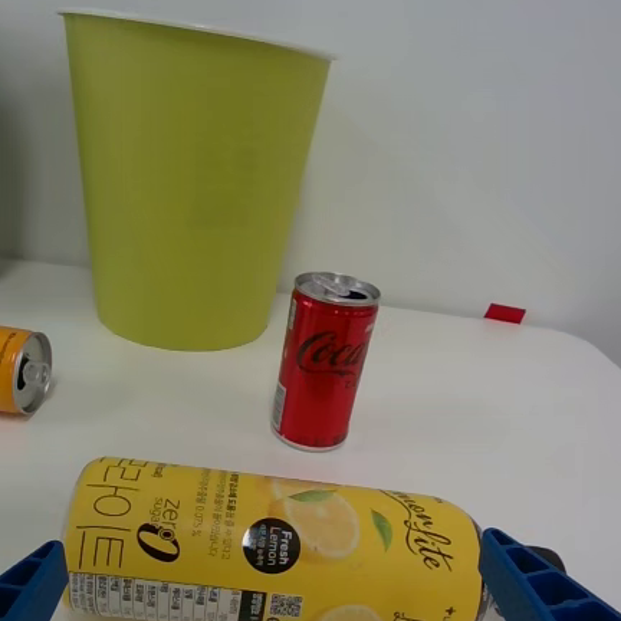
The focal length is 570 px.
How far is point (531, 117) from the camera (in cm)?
54.0
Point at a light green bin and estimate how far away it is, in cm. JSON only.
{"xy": [190, 178], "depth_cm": 38.7}
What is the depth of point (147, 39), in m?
0.337
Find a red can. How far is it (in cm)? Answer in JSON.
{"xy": [324, 360], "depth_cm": 32.8}
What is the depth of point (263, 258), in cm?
45.4
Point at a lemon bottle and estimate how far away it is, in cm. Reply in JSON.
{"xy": [278, 555], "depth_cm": 21.0}
